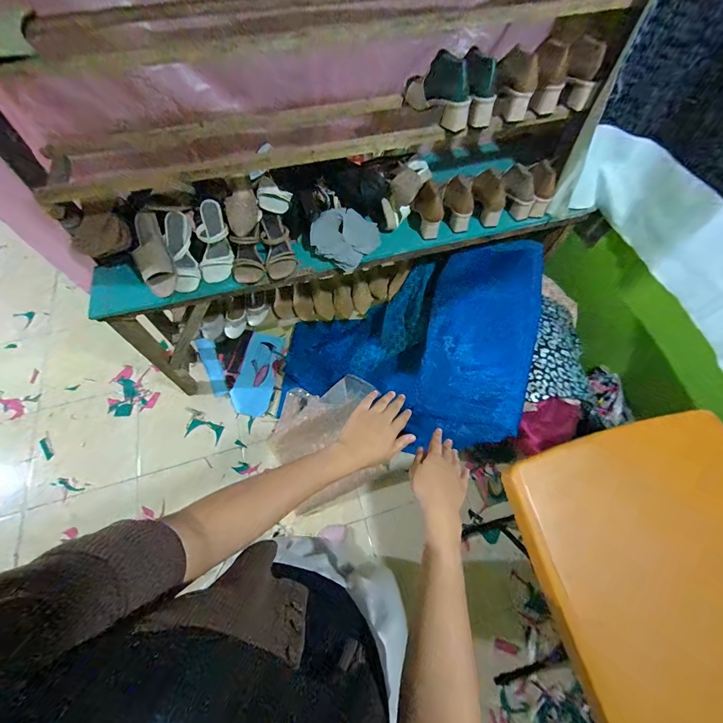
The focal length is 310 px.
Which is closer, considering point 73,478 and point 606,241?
point 606,241

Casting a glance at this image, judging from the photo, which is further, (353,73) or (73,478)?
(73,478)

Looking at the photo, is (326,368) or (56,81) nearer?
(56,81)

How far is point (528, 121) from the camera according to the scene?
2.665ft

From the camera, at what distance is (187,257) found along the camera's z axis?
2.803 feet

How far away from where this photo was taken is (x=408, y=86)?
2.695ft

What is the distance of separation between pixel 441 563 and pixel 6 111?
114.1 centimetres

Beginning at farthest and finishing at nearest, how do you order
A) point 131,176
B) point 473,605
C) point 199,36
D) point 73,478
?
1. point 73,478
2. point 473,605
3. point 131,176
4. point 199,36

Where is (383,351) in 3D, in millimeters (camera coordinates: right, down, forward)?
(92, -40, 1329)

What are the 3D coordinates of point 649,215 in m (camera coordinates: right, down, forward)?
(0.820, -0.414, 0.897)

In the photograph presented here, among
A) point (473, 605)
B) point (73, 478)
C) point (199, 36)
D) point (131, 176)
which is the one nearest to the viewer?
point (199, 36)

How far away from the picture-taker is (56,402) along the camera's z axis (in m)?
1.329

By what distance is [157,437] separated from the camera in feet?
4.190

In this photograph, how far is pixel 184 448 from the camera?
4.157 feet

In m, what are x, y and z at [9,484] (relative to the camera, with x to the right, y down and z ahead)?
(-1.310, 0.458, 1.171)

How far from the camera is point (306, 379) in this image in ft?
4.418

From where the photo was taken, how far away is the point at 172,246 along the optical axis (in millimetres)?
866

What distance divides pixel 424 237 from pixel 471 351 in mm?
374

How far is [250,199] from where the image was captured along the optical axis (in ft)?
2.753

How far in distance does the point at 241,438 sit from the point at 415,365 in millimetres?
762

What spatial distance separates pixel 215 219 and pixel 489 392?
2.850 ft

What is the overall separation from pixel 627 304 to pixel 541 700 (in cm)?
125.9

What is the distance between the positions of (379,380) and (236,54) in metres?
1.060
